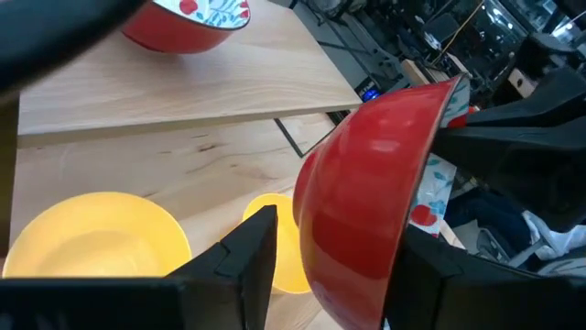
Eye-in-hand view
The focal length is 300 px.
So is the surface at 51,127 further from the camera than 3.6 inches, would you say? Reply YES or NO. YES.
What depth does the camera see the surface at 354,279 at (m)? 0.082 meters.
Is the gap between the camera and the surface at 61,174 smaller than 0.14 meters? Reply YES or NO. NO.
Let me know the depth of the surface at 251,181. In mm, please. 418 millimeters.
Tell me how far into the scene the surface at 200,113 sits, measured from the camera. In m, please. 0.216 meters.
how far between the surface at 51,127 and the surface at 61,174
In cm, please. 16.0 centimeters.
